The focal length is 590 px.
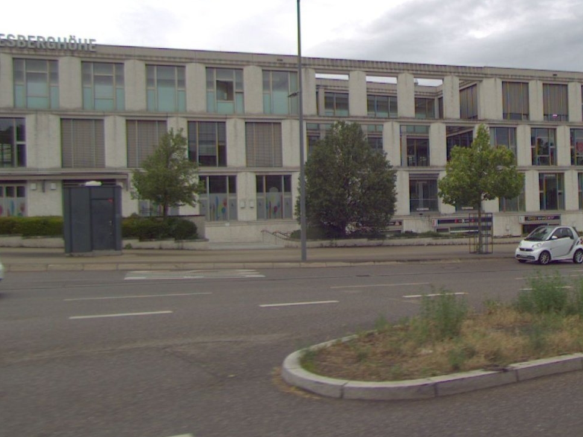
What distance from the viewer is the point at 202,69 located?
46.4 m

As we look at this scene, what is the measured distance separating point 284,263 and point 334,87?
37570 mm

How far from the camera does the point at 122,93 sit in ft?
149

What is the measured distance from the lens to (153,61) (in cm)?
4587

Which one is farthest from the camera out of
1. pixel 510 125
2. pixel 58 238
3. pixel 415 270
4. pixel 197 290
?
pixel 510 125

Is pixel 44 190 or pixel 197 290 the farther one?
pixel 44 190

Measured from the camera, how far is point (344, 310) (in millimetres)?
9290

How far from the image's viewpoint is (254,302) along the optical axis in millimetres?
10737

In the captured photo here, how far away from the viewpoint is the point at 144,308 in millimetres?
10051

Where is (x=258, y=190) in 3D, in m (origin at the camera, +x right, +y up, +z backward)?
(-2.41, 2.10, -47.14)

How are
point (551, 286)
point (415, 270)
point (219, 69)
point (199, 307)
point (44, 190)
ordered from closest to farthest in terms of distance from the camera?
point (551, 286) → point (199, 307) → point (415, 270) → point (44, 190) → point (219, 69)

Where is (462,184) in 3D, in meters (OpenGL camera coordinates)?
(7.86, 1.50, -26.55)

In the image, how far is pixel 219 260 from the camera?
2089 centimetres

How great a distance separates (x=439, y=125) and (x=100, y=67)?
2658cm

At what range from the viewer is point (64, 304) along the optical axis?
435 inches

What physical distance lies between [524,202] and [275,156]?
22.6 m

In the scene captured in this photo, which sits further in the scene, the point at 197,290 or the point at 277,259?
the point at 277,259

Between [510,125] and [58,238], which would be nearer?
[58,238]

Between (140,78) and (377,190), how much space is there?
71.4 feet

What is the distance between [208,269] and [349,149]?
63.7ft

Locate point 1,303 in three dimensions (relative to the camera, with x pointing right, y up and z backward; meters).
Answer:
(-5.15, -1.47, -11.79)

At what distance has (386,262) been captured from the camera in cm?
2119

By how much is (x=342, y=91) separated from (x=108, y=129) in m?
22.4
